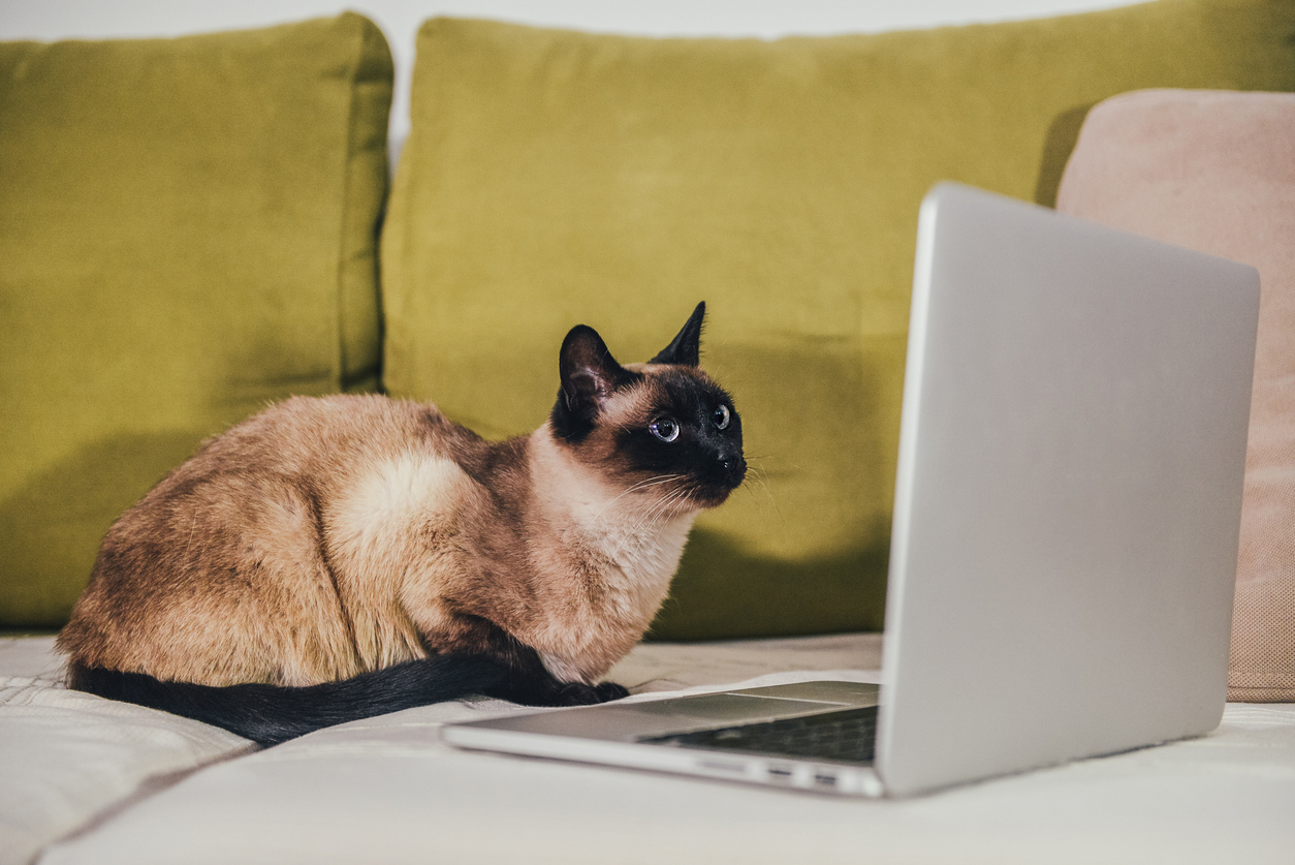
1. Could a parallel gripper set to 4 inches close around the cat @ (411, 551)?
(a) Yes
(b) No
b
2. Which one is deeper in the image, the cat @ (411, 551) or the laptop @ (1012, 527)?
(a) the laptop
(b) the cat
b
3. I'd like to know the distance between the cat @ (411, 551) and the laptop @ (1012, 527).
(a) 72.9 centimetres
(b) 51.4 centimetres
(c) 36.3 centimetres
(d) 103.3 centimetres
c
